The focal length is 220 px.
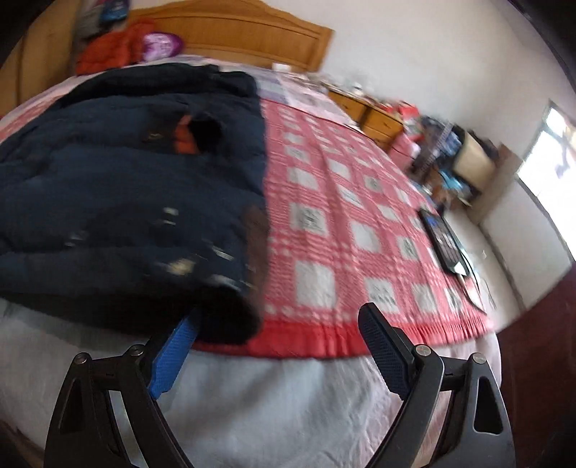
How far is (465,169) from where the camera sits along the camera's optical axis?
1919mm

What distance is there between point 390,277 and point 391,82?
254.9cm

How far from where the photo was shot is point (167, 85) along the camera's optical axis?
1.215 feet

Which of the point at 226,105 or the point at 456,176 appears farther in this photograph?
the point at 456,176

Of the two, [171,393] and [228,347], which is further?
[228,347]

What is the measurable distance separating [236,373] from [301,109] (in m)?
0.774

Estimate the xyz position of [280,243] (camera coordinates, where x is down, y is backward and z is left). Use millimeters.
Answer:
(1, -190, 2)

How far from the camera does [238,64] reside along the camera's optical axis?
141.5 centimetres

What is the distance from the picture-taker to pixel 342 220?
251 mm

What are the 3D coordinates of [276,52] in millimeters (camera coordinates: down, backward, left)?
(-1737, -1468, 55)

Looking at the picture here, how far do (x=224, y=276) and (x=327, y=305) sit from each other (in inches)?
3.99

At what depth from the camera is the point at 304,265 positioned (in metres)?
0.184

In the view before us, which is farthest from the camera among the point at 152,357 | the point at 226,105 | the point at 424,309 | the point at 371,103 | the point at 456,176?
the point at 456,176

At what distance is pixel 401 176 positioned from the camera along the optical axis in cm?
50.6

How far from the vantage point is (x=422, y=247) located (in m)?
0.296

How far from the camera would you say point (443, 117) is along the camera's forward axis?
76.49 inches

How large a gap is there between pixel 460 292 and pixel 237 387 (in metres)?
0.342

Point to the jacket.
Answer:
(126,187)
